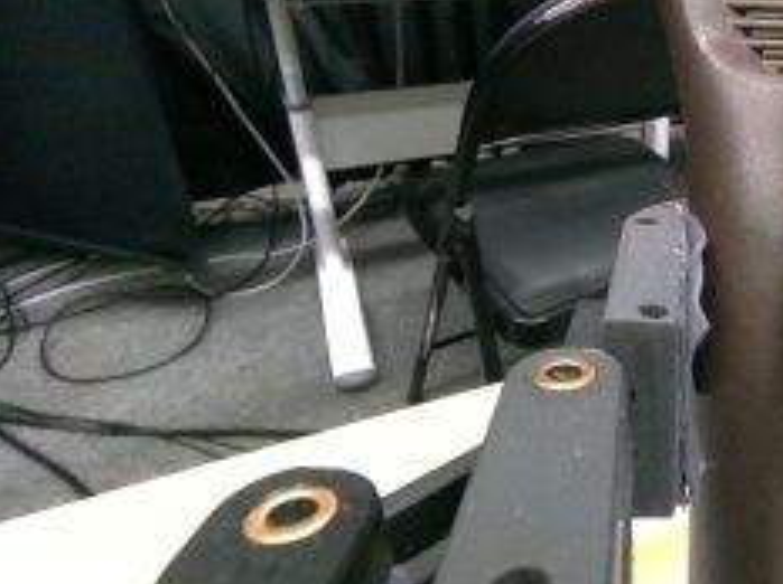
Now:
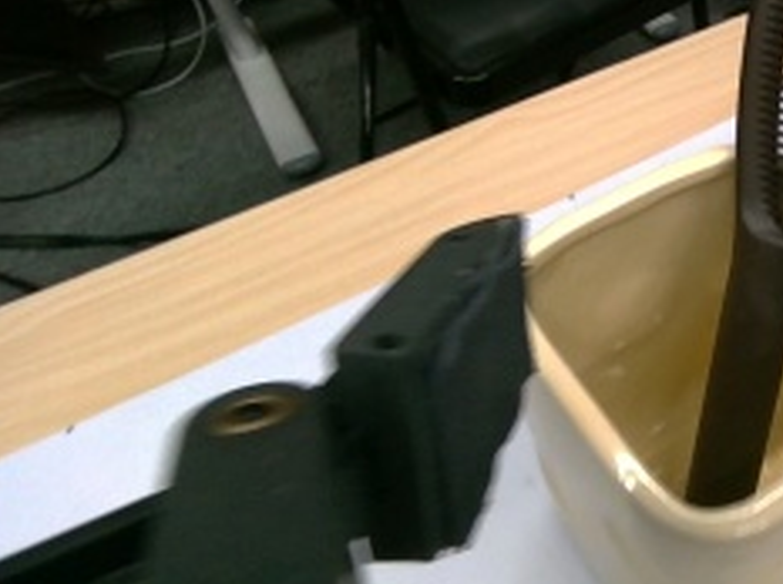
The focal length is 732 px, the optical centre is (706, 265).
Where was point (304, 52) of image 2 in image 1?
[385, 272]
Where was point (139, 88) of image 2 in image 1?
[230, 290]
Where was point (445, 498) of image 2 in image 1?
on the gripper
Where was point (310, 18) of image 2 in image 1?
[398, 244]
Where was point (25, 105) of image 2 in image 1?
[127, 296]
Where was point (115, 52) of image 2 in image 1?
[221, 256]
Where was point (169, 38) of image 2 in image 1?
[271, 249]
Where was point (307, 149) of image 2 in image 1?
[364, 364]
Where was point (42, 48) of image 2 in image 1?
[160, 249]
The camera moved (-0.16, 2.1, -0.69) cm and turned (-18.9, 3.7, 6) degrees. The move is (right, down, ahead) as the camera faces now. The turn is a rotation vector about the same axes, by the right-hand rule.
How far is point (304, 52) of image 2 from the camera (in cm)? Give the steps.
Match in image 1: (385, 272)
Lens distortion: small
With the camera's turn undone = (385, 272) rotated by (18.9, -3.7, -6) degrees = (300, 59)
Shift in y = 59 - 52 = 7 px, too small to triangulate
Depth by eye ≈ 150.9 cm
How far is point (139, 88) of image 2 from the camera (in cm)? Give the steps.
Match in image 1: (230, 290)
Lens distortion: small
With the camera's turn undone = (230, 290) rotated by (18.9, -3.7, -6) degrees = (134, 96)
Shift in y = 96 - 88 = 8 px, too small to triangulate
Depth by eye ≈ 140.0 cm
